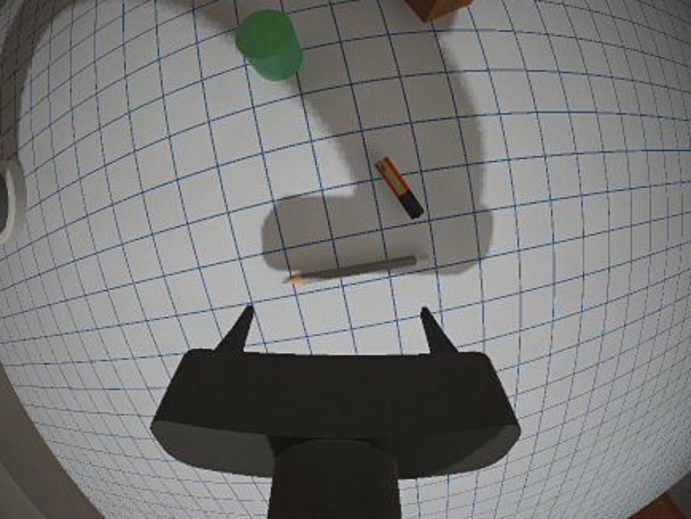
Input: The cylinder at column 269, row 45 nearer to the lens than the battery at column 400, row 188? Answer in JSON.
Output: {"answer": true}
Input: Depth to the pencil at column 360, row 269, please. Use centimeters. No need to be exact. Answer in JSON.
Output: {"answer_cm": 22}
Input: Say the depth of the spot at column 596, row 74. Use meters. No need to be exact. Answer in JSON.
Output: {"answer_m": 0.18}
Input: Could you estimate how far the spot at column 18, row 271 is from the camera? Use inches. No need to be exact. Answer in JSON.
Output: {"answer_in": 9}
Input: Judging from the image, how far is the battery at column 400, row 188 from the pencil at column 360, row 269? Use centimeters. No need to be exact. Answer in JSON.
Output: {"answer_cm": 6}
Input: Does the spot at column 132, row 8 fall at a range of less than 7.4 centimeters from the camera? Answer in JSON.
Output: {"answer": false}
